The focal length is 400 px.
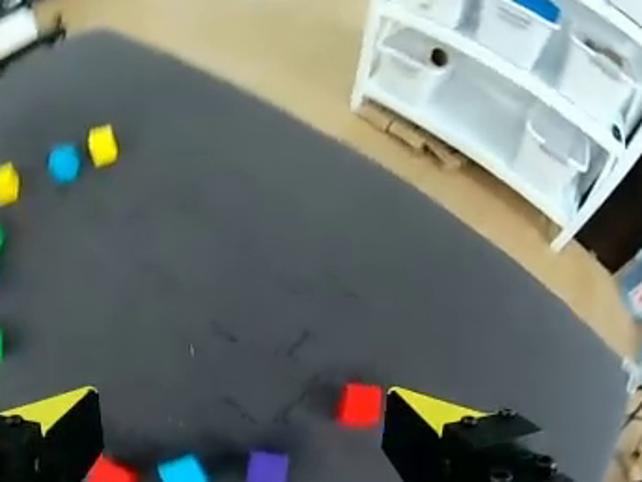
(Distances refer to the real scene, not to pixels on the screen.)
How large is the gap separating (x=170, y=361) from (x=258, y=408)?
0.295ft

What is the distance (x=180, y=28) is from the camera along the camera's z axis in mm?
1974

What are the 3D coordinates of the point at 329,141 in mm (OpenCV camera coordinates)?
(13, -134, 522)

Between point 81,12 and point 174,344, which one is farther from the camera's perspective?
point 81,12

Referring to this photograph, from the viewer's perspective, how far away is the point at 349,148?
51.8cm

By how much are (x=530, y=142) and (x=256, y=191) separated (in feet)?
4.171

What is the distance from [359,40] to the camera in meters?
2.147

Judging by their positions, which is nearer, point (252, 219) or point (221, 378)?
point (221, 378)

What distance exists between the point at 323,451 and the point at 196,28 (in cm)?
231.3

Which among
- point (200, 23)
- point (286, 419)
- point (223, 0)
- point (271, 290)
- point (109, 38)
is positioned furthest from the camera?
point (223, 0)

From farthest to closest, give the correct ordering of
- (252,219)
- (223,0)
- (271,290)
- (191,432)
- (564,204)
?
(223,0), (564,204), (252,219), (271,290), (191,432)

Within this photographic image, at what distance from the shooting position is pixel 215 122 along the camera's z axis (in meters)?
0.513

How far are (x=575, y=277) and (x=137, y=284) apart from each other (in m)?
1.658

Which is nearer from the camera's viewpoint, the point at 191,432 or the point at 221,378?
the point at 191,432

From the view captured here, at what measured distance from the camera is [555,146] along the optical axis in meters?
1.262

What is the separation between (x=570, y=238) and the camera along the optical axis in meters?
1.417

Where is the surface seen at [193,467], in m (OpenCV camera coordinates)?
(-0.092, 0.173, 0.253)

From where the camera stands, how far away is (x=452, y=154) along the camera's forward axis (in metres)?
1.617

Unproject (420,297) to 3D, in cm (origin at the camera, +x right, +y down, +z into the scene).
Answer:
(10.7, 5.9, 40.8)

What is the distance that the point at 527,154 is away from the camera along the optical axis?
4.449ft

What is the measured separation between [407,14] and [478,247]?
3.842 feet

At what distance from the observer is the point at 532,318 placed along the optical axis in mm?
418

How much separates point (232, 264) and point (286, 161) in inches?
6.38
